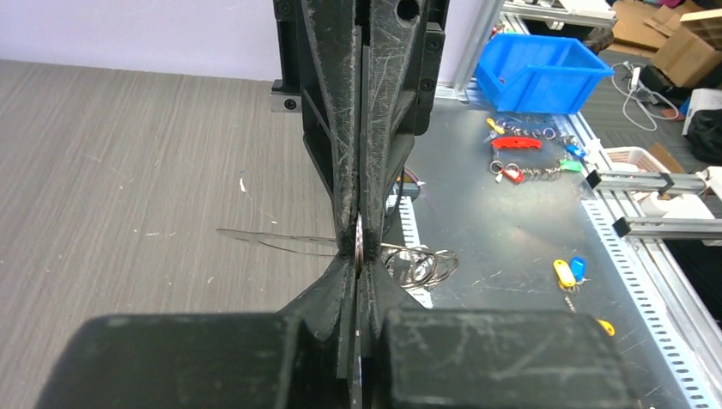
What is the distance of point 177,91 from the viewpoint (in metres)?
0.72

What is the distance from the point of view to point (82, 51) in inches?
28.44

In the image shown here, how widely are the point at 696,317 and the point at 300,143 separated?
0.71 metres

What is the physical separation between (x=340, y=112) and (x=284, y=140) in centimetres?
58.0

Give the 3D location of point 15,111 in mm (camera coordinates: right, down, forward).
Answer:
(-587, -159, 628)

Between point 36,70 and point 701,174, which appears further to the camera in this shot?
point 701,174

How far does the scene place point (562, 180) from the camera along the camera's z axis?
0.72m

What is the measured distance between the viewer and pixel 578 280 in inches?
22.85

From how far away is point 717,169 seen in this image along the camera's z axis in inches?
29.61

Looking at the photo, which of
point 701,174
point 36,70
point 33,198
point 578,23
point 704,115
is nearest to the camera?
point 33,198

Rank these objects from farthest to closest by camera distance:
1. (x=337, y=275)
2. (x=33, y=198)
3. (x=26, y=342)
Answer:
(x=33, y=198) > (x=26, y=342) > (x=337, y=275)

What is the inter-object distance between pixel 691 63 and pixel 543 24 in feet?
6.92

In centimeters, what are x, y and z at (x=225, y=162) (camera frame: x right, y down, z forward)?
(-22.9, -7.1, 62.8)

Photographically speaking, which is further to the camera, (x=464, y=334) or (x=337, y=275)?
(x=337, y=275)

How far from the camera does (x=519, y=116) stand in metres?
0.82

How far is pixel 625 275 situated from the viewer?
1.978ft

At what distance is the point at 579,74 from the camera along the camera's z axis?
75.9cm

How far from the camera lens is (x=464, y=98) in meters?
0.84

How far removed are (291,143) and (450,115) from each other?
1.142 feet

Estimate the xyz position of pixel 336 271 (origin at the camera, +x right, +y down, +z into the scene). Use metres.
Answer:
(-0.007, 0.021, 0.113)

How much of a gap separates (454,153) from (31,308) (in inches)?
26.93

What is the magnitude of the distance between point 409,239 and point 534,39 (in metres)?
0.59

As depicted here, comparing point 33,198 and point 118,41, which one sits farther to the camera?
point 118,41
